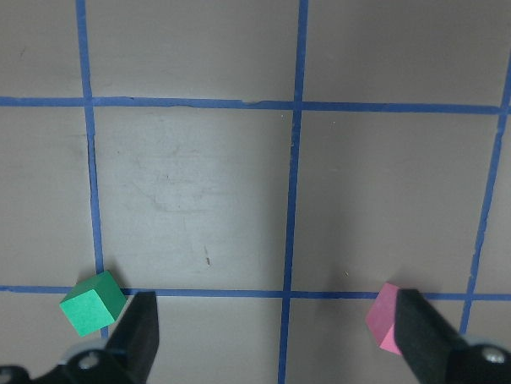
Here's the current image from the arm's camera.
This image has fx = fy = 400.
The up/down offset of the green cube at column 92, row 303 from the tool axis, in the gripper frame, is 0.138 metres down.
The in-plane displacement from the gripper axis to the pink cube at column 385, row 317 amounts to 0.151 metres right and 0.167 metres down.
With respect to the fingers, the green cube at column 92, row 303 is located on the left.
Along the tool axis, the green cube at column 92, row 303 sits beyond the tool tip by 0.271 metres.
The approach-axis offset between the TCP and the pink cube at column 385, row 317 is 0.299 metres.
